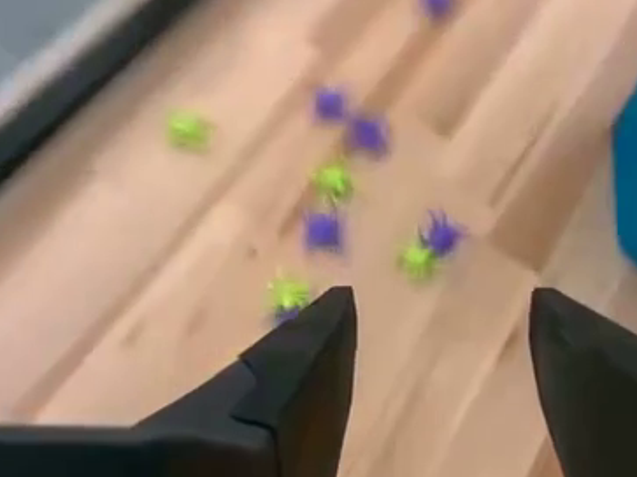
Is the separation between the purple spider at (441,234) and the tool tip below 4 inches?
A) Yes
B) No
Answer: B
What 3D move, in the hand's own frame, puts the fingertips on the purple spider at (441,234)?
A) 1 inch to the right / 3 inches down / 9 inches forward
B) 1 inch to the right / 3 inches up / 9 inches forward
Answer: A
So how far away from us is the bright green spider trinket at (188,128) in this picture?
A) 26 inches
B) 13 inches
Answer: B
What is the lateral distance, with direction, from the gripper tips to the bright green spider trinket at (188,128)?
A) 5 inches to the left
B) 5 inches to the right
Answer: A
